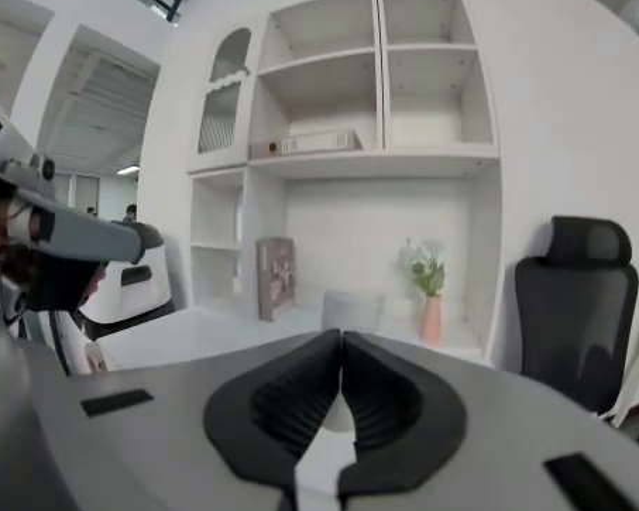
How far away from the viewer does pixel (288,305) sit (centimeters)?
83.7 centimeters.
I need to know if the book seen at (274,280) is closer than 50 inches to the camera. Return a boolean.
True
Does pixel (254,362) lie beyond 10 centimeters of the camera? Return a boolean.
False
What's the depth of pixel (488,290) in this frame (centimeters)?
46.4 centimeters.
